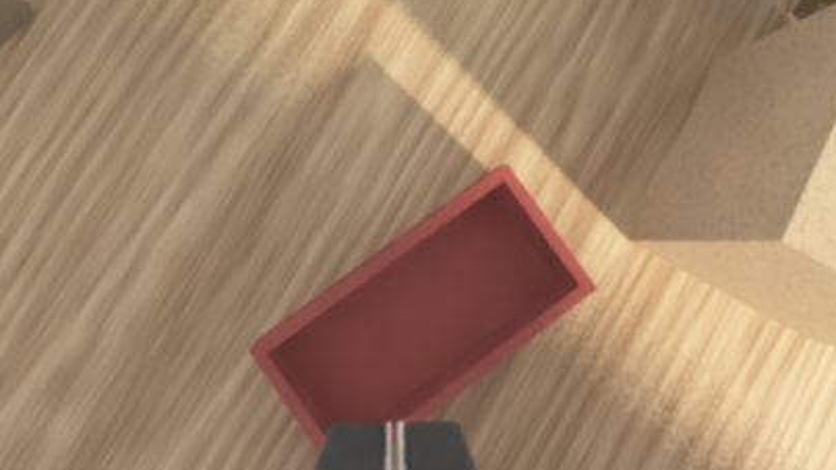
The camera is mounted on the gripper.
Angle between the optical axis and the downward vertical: 6 degrees
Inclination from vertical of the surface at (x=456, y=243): 90 degrees
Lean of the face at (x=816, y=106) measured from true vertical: 0 degrees
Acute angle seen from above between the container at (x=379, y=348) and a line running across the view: 36 degrees
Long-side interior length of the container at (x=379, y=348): 0.10 m
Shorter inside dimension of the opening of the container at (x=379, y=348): 0.04 m
